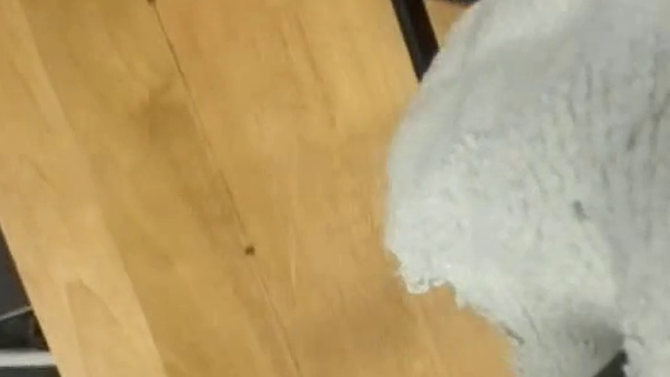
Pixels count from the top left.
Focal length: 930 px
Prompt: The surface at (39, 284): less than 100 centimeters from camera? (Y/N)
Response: Y

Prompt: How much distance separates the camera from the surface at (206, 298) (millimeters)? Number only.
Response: 506

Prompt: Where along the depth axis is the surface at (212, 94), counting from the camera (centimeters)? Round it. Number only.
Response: 49

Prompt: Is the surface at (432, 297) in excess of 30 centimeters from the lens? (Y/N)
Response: Y

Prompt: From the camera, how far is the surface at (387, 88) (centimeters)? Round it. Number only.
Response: 44

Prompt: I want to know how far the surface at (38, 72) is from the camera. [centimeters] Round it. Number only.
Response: 54

